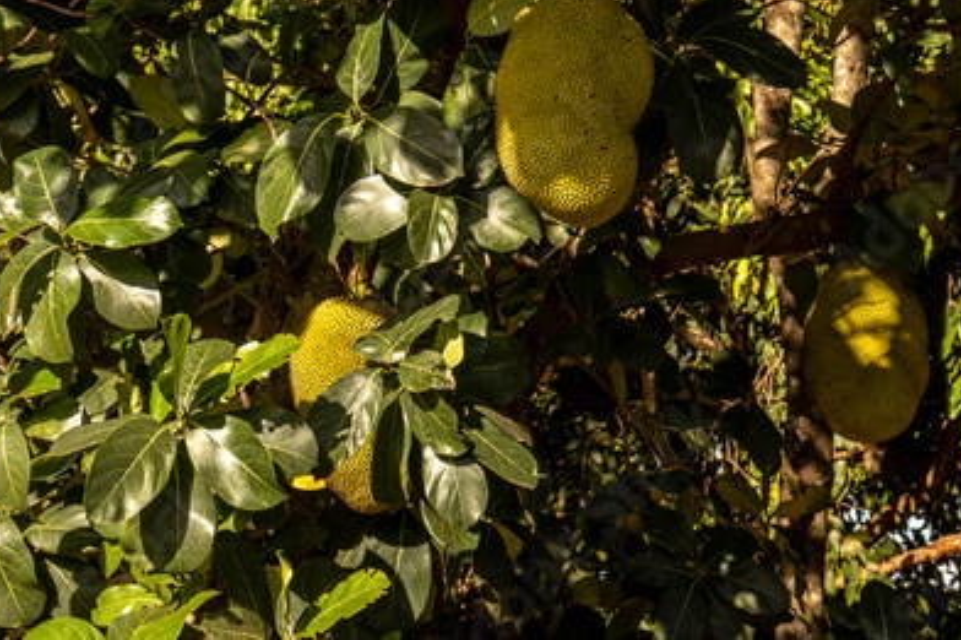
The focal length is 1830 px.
What's the as-the-crow-flies distance from point (565, 8) to the green leaf at pixel (295, 170)? roughly 0.42 metres
What's the as-the-crow-flies distance from point (373, 425) to the jackfruit at pixel (572, 104)? roughly 0.49 metres
What's the as-the-crow-flies distance from point (849, 217) to point (604, 28)? roughly 0.67 metres
Where along the depth axis is point (604, 28), counting from the camera? Roughly 2.40 metres.
Estimate how far from the lens the jackfruit at pixel (572, 104) is. 2.36 metres, roughly.
Looking at this photo, would you say point (373, 425) is nearer to the camera than point (849, 217)? Yes
What distance is point (565, 8) from the camera at? About 2.42 metres from the camera.
